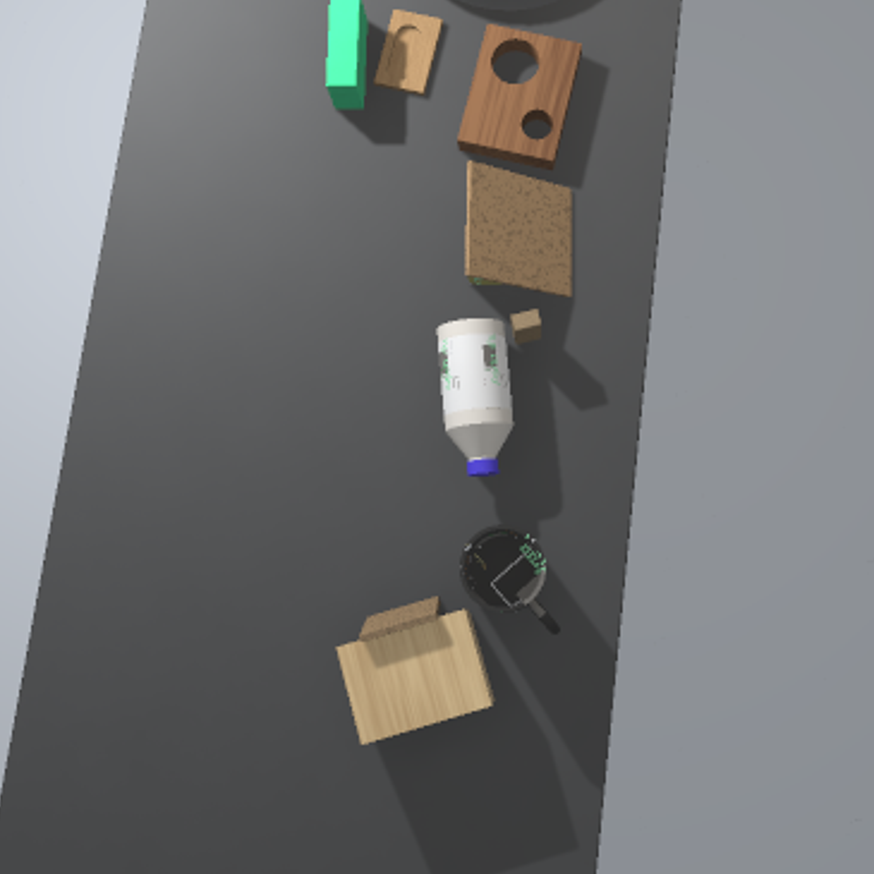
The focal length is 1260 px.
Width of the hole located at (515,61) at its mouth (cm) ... 5.0
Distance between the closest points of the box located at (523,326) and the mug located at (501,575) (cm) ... 18.8
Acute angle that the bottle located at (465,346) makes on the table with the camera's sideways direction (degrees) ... 85
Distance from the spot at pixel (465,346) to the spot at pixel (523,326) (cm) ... 5.8
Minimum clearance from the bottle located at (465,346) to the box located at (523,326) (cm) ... 0.8
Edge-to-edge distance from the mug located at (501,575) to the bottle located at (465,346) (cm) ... 5.5
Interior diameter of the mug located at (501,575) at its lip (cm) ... 6.9
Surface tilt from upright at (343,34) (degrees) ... 90
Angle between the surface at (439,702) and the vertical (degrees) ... 90
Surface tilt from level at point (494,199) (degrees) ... 38
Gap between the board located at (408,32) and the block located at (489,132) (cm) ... 5.0
